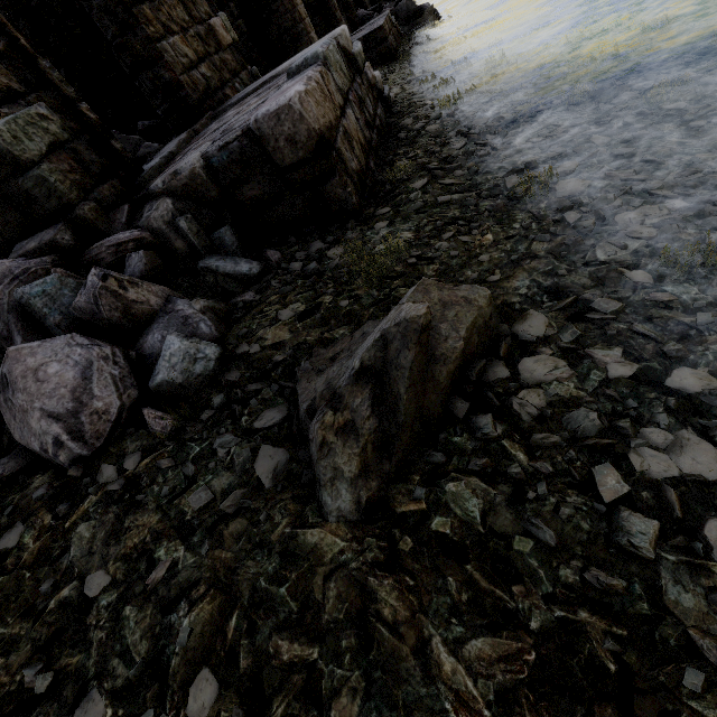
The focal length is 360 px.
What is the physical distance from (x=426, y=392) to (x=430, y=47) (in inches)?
598

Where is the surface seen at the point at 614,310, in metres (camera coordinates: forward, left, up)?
(1.96, -1.40, 0.26)

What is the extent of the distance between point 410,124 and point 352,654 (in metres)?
6.93

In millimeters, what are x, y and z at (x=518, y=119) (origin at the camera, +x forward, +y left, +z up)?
(4730, -2107, 3156)

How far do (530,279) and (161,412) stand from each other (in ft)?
8.18

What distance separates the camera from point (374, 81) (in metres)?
6.27

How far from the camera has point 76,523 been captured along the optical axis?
74.1 inches

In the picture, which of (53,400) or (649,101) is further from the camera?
(649,101)

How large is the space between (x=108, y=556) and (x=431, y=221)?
3326mm

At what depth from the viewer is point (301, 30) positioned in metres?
10.5

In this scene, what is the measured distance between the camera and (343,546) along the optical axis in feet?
4.82

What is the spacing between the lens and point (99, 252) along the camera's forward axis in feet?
10.9

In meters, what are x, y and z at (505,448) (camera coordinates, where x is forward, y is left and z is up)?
(1.59, -0.65, -0.40)

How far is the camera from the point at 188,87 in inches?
212

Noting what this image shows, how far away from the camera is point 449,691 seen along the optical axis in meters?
1.09

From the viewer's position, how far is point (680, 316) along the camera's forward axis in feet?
6.08

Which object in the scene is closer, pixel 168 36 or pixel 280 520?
pixel 280 520

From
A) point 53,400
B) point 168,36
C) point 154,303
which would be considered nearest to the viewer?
point 53,400

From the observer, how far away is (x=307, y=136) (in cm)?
324

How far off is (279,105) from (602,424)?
337cm

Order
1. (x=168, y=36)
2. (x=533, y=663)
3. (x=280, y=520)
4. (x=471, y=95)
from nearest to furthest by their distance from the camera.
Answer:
(x=533, y=663) < (x=280, y=520) < (x=168, y=36) < (x=471, y=95)

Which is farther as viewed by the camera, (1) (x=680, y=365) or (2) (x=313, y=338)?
(2) (x=313, y=338)

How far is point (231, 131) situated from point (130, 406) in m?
2.85
